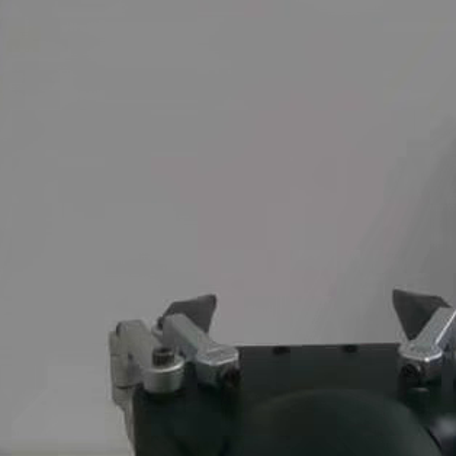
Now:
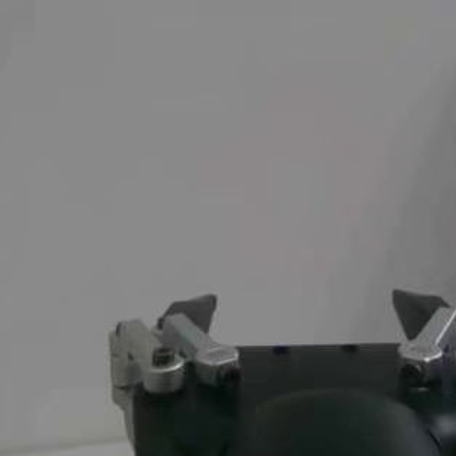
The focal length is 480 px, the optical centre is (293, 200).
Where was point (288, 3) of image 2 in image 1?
[300, 63]
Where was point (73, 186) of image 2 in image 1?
[94, 220]
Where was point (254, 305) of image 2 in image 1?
[248, 339]
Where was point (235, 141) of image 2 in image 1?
[243, 187]
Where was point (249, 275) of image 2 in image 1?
[245, 311]
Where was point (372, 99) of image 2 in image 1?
[374, 154]
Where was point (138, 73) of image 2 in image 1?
[160, 122]
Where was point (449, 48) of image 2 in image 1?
[452, 108]
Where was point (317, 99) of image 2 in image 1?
[321, 152]
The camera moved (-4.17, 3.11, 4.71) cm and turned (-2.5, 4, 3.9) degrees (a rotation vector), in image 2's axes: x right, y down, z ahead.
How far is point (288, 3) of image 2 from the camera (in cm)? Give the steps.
Same point in image 1: (300, 63)
Lens distortion: small
With the camera's turn undone = (300, 63) rotated by (2.5, -4, -3.9) degrees = (256, 41)
Parallax in y = 41 − 3 = 38 px
Pixels from centre = 41 − 200 = -159 px
Depth = (focal length × move down − pixels from centre × move ahead) / parallax = (480 × 3.11 − (-159) × 4.71) / 38 = (1492.8 − (-748.89)) / 38 = 2241.69 / 38 = 59.0 cm
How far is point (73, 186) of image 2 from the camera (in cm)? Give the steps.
Same point in image 1: (94, 220)
Lens distortion: small
With the camera's turn undone = (94, 220) rotated by (2.5, -4, -3.9) degrees = (55, 214)
Parallax in y = 214 − 186 = 28 px
Pixels from centre = 214 − 200 = 14 px
Depth = (focal length × move down − pixels from centre × move ahead) / parallax = (480 × 3.11 − 14 × 4.71) / 28 = (1492.8 − 65.94) / 28 = 1426.86 / 28 = 51.0 cm
